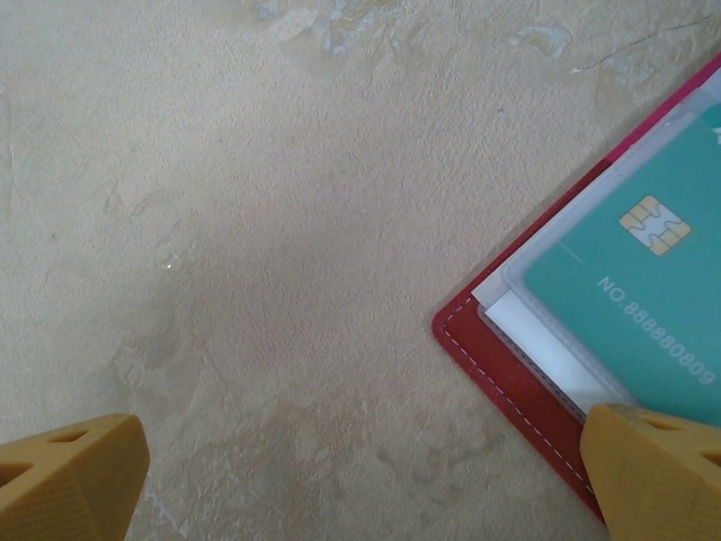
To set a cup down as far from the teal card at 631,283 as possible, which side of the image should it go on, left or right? left
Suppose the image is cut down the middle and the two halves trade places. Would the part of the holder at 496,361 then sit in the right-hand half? no
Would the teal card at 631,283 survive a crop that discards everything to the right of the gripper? no
